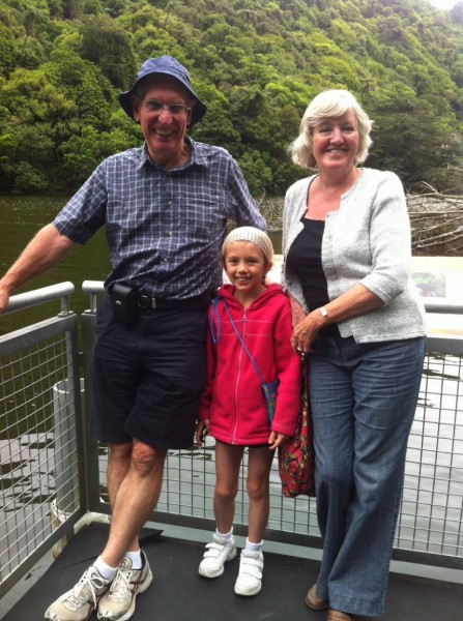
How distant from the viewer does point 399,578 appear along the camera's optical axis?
2.28m

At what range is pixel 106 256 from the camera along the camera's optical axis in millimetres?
21797

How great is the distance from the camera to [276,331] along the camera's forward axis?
204 cm

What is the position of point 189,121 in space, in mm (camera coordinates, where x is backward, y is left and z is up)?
(-2186, 151, 672)

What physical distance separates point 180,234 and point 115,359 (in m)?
0.47

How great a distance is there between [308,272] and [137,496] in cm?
93

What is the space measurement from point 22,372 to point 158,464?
0.55m

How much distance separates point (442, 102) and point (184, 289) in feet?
184

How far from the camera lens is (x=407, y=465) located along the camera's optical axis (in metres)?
4.43

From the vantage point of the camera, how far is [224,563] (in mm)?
2309

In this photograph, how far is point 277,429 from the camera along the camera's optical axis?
198cm

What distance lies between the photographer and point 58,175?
1674 inches

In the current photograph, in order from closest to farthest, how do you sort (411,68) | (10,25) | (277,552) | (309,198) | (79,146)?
(309,198), (277,552), (79,146), (10,25), (411,68)

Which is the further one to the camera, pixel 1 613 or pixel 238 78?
pixel 238 78

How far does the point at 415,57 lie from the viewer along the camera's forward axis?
73938 millimetres

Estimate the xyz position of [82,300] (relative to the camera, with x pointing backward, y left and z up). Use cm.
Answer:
(-1302, 316, 21)

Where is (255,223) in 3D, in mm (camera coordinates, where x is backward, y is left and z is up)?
(-2266, -88, 323)

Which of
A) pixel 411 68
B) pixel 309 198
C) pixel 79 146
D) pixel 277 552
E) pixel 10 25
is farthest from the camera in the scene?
pixel 411 68

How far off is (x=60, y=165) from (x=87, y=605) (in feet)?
143

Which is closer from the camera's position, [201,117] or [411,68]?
[201,117]

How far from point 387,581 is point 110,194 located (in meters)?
1.65

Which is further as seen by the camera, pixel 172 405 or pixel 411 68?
pixel 411 68

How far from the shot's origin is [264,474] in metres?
2.14
